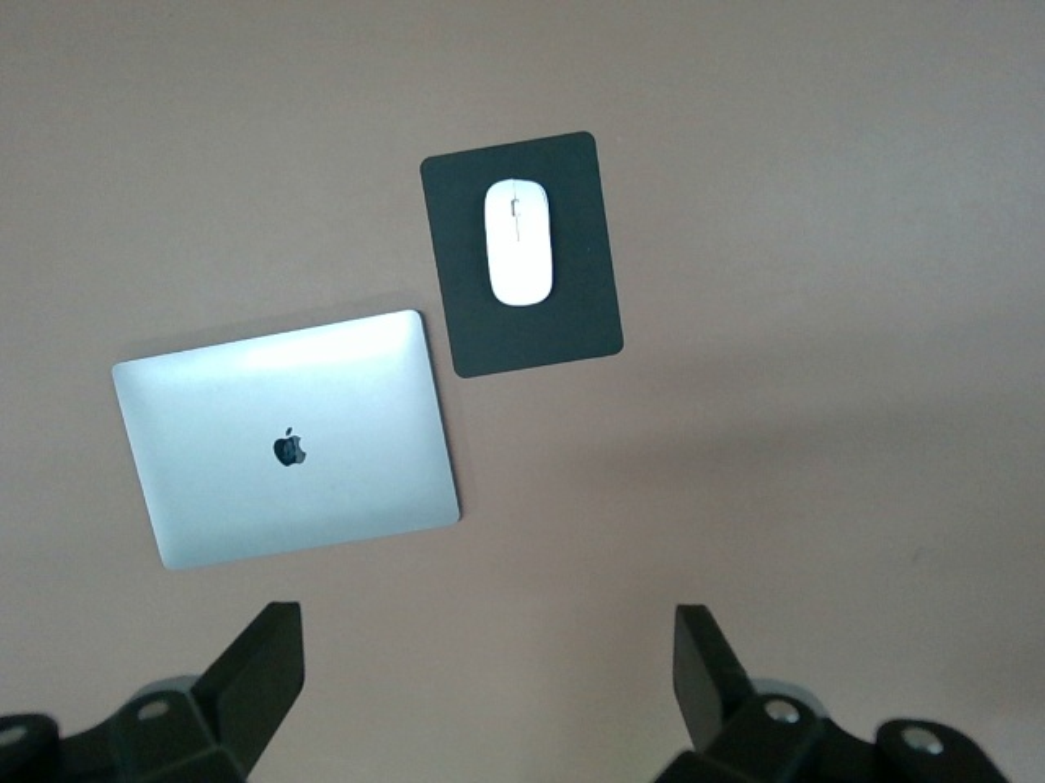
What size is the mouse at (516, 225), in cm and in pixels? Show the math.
Physical size ~ 11.2 cm
Endpoints: (513, 179), (523, 306)
Apparent size = sqrt((523 - 513)**2 + (306 - 179)**2) = 127 px
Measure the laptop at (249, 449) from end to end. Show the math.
Physical size ~ 30.3 cm
Endpoints: (137, 470), (440, 415)
Apparent size = sqrt((440 - 137)**2 + (470 - 415)**2) = 308 px
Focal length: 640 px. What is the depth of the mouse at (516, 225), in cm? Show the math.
Depth = focal length * physical size / apparent size = 640 * 11.2 / 127 = 56.4 cm
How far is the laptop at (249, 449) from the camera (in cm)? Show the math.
Depth = focal length * physical size / apparent size = 640 * 30.3 / 308 = 63.0 cm
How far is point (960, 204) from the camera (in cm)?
59.0
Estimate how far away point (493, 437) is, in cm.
61.6
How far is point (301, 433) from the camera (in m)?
0.61
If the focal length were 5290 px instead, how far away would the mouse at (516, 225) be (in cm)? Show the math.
Depth = focal length * physical size / apparent size = 5290 * 11.2 / 127 = 466.5 cm
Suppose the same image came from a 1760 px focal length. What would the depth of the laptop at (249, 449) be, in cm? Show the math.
Depth = focal length * physical size / apparent size = 1760 * 30.3 / 308 = 173.1 cm
